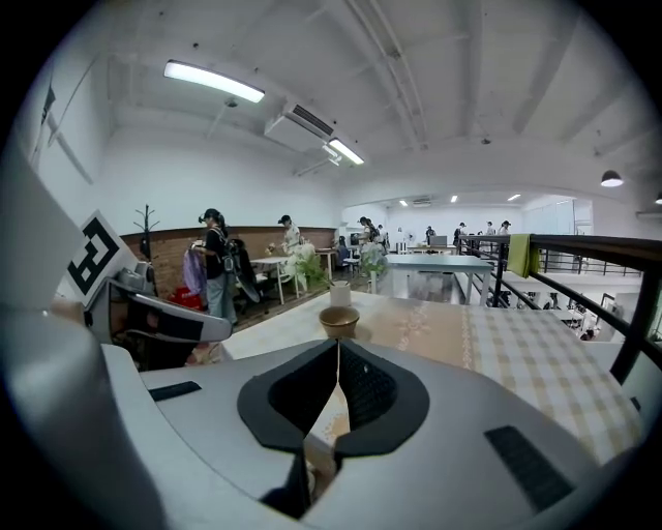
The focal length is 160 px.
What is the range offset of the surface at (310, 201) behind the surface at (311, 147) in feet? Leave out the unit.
4.9

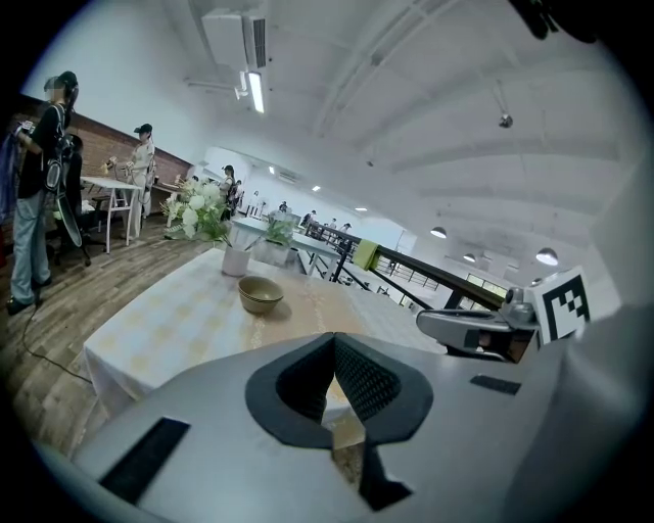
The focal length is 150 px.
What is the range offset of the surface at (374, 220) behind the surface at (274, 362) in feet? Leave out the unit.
17.0

